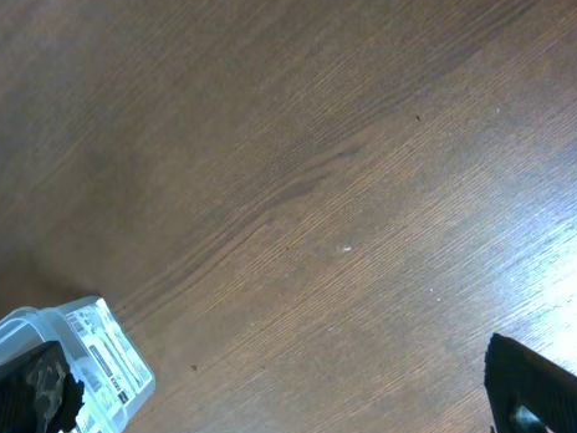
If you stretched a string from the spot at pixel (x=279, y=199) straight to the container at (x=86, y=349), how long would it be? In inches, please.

Looks like 8.0 in.

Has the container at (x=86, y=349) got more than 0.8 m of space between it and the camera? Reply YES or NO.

NO

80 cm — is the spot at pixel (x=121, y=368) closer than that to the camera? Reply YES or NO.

YES

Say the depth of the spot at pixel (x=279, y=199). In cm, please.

Depth: 35.8 cm.

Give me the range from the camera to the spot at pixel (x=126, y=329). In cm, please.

Roughly 38.4 cm from the viewpoint.

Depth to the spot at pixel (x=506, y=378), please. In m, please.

It's roughly 0.082 m from the lens.

